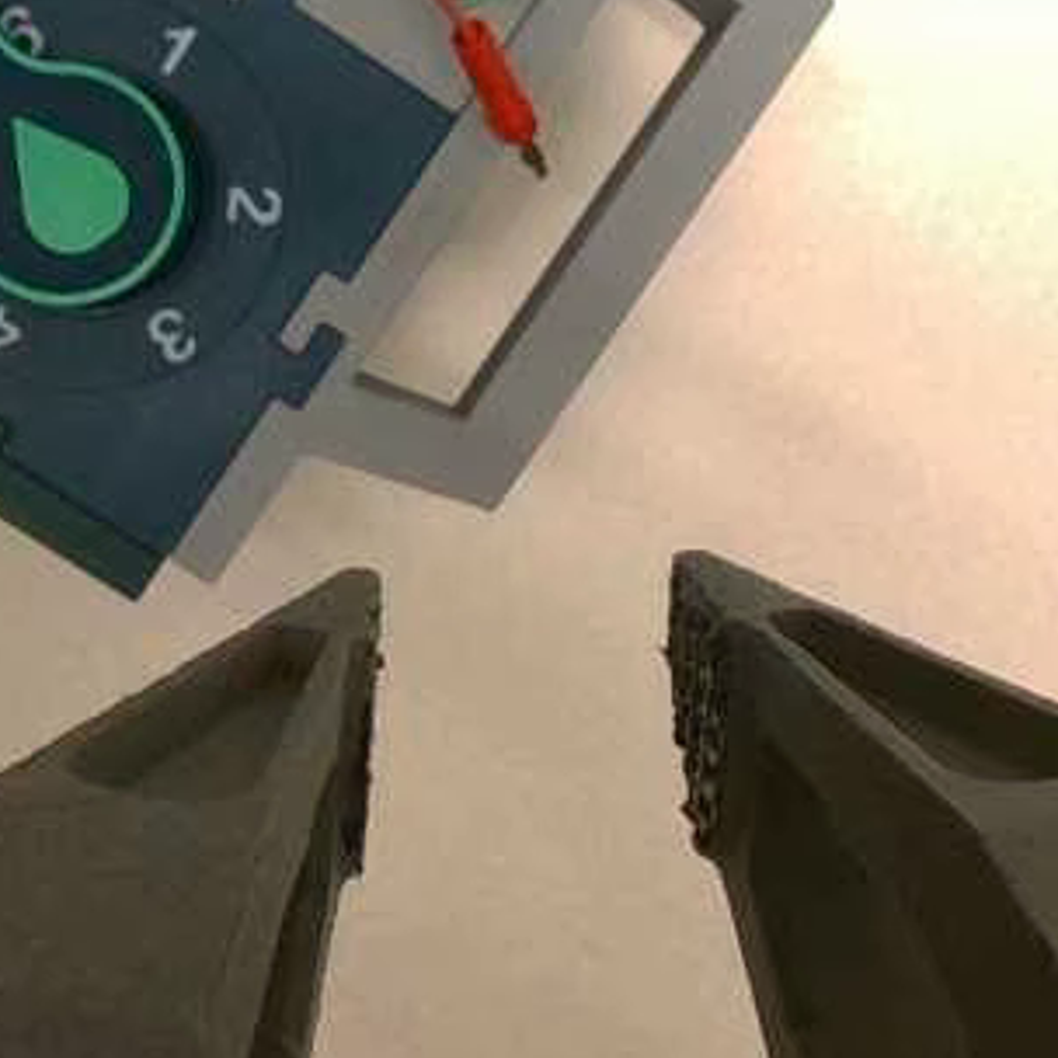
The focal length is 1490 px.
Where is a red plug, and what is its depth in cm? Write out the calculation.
Pixel: (506, 109)
Opposite edges: (461, 18), (538, 171)
Size in pixels = sqrt((538 - 461)^2 + (171 - 18)^2) = 171 px
Real size ≈ 3.2 cm
Distance = focal length * real size / size in pixels = 1490 * 3.2 / 171 = 27.9 cm
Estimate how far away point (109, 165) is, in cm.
25.1
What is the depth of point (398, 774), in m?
0.363
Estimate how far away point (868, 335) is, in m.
0.364
